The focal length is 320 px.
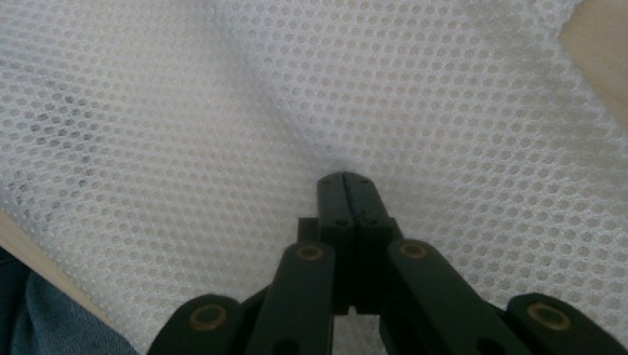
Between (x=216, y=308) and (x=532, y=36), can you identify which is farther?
(x=532, y=36)

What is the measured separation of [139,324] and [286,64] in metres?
0.108

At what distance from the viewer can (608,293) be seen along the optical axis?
0.102 metres

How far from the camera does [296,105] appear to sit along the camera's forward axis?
0.114 m

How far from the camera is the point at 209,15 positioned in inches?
4.96

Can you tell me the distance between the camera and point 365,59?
0.126 m

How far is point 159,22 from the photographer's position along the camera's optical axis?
0.411 ft

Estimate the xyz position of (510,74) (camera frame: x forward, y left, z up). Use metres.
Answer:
(0.124, -0.076, 0.040)

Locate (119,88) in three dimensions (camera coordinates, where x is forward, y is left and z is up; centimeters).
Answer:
(11.7, 7.1, 3.3)

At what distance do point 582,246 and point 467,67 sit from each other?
8.0cm

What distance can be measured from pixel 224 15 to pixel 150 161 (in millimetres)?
64

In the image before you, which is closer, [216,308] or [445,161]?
[216,308]

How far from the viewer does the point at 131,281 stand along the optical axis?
109mm

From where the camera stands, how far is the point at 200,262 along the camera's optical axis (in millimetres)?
113

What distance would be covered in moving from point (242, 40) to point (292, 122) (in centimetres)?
4.3

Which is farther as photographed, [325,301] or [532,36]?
[532,36]

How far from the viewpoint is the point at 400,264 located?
0.223ft

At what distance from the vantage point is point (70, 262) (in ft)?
0.365

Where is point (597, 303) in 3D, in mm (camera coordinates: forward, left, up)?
(97, -86, -39)
